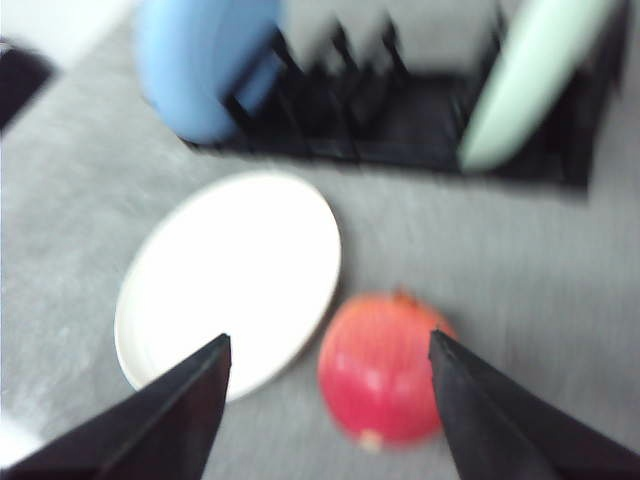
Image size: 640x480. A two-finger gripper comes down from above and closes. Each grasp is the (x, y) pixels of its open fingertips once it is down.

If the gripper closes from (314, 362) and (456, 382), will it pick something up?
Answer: Yes

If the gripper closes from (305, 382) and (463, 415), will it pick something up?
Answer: Yes

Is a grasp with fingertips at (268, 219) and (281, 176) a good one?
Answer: No

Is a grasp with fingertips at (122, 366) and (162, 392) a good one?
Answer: No

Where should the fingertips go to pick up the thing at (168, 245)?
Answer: [[284, 234], [337, 182]]

